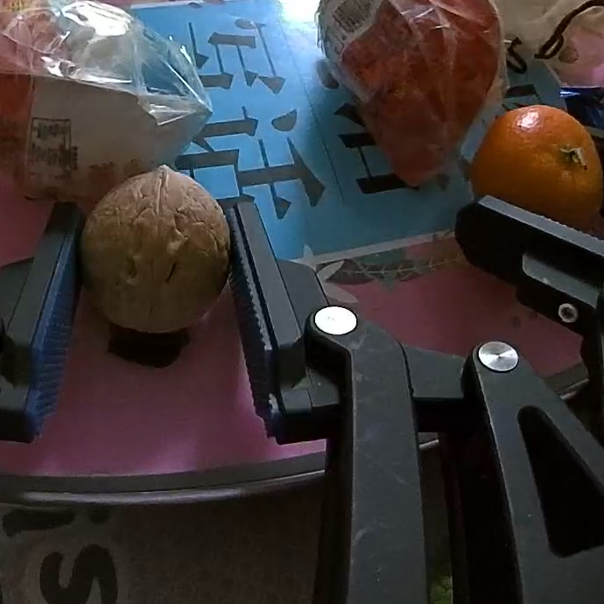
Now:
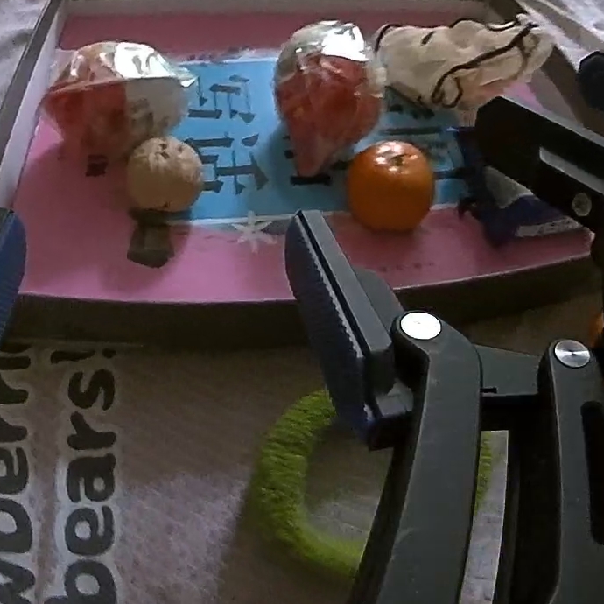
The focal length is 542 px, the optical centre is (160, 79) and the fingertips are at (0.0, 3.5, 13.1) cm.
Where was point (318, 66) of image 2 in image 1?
[424, 4]
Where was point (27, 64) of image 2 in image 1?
out of view
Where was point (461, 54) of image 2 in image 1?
out of view
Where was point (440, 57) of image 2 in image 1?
out of view
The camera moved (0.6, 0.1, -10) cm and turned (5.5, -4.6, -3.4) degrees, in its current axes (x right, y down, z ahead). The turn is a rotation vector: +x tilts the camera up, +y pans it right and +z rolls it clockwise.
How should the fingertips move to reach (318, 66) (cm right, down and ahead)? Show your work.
Match in image 1: (424, 4)
Lens distortion: significant, but it mostly cancels in the depth
Corrected for the turn = (424, 4) rotated by (-5.5, 4.6, 3.4) degrees = (481, 72)
Disparity in x = 481 − 318 = 163 px
Pixels from centre = 481 − 160 = 321 px
Depth = (focal length × move right − pixels from centre × move ahead) ÷ disparity = (542 × 0.6 − 321 × (-10)) ÷ 163 = (325.2 − (-3210)) ÷ 163 = 3535.2 ÷ 163 = 21.7 cm
Right of the camera ≈ 6.5 cm
Down from the camera ≈ -0.5 cm
Offset = (right, down, depth) − fingertips = (6.5, -0.5, 21.7) − (0.0, 3.5, 13.1) = (6.5, -4.0, 8.6) cm
Between the fingers? no
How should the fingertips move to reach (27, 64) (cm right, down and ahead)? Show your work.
Match in image 1: out of view, so can't triangulate
Depth ≈ 27.7 cm
Right of the camera = (x − centre x) × depth ÷ focal length = (27 − 160) × 27.7 ÷ 542 = -6.8 cm
Down from the camera = (y − centre y) × depth ÷ focal length = (64 − 79) × 27.7 ÷ 542 = -0.8 cm
Offset = (right, down, depth) − fingertips = (-6.8, -0.8, 27.7) − (0.0, 3.5, 13.1) = (-6.8, -4.3, 14.6) cm
Between the fingers? no
